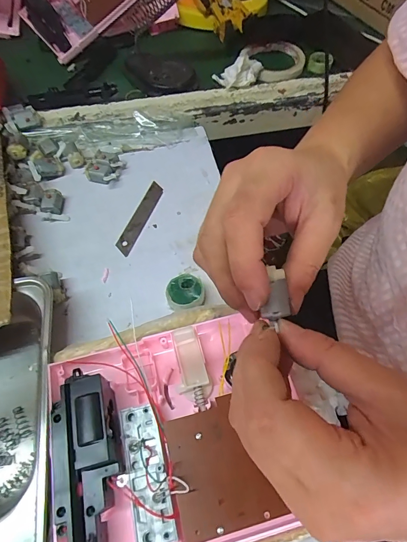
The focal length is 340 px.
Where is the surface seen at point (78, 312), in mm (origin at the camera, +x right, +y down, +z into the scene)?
(-113, 38, 310)

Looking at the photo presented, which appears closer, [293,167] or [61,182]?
[293,167]

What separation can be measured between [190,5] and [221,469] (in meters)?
0.638

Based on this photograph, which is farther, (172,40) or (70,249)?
(172,40)

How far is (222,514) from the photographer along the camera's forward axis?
0.655ft

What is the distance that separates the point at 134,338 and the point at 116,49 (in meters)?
0.499

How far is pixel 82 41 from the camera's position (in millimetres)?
503

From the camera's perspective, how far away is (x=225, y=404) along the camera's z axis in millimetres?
229

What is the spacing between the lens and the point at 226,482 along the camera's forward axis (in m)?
0.206

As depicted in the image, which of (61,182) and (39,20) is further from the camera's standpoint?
(39,20)

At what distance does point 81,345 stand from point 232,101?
0.361m

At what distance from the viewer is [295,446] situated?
0.124 metres

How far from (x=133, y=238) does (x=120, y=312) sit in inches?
3.24

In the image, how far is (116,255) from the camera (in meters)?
0.341

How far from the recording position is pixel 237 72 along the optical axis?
0.453 meters

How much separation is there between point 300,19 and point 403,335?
0.561m

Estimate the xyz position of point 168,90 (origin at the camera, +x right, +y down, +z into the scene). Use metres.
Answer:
(-0.047, -0.241, 0.455)

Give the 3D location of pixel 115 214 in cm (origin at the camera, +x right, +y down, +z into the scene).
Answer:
(-9.5, -6.1, 37.0)

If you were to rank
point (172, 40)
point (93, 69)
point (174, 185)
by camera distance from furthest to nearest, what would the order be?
point (172, 40), point (93, 69), point (174, 185)

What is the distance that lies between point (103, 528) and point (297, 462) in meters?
0.134

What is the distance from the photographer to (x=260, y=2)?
0.589m

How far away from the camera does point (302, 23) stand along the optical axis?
0.558 m

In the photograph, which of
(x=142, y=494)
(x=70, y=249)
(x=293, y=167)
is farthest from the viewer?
(x=70, y=249)
